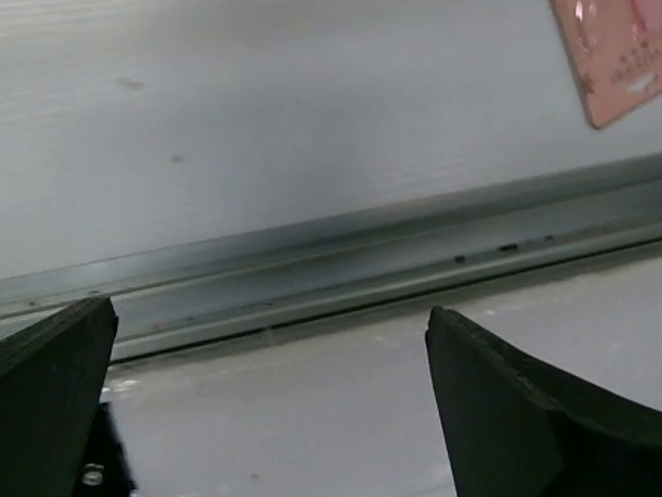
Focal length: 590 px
1. Is the point at x=339, y=450 less than 6.9 inches from the camera?
no
2. Checking: how far is the point at x=384, y=73 from my camera right now?
It's about 11.5 inches away.
3. depth from camera for the point at x=272, y=234
Around 12.3 inches.
4. So how far away from us is the point at x=66, y=469 in this picture?
4.6 inches or so.
5. Estimate the camera's range to the point at x=85, y=409.
That's 5.1 inches.
